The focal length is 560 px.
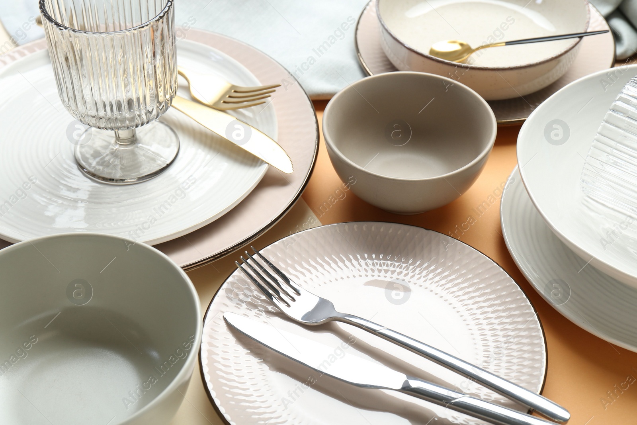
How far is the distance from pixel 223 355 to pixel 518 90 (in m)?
0.42

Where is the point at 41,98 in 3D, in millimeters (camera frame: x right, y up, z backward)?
(-292, 120, -588)

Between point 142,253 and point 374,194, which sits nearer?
point 142,253

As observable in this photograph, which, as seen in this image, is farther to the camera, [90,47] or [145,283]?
[90,47]

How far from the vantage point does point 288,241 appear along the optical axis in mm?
468

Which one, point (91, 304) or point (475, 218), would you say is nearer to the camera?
point (91, 304)

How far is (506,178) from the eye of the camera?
0.58 metres

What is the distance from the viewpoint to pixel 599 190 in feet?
1.59

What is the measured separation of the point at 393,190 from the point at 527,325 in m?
0.15

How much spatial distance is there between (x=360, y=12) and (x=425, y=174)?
31cm

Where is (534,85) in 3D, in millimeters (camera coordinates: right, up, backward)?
(233, 137, -603)

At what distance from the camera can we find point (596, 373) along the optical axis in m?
0.43

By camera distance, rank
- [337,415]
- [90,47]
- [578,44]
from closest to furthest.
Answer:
[337,415], [90,47], [578,44]

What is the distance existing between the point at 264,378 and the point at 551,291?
0.24 m

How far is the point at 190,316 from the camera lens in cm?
35

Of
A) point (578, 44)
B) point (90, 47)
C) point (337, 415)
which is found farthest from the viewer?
point (578, 44)

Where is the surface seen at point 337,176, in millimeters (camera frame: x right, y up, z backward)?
(20, 37, -582)

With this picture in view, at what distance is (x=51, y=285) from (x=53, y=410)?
87mm

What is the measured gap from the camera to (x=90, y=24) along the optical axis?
54cm

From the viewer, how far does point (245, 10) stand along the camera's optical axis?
0.76 m

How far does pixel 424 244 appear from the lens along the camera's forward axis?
1.55ft

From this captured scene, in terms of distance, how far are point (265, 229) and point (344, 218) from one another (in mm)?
91

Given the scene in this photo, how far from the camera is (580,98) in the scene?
0.53 metres
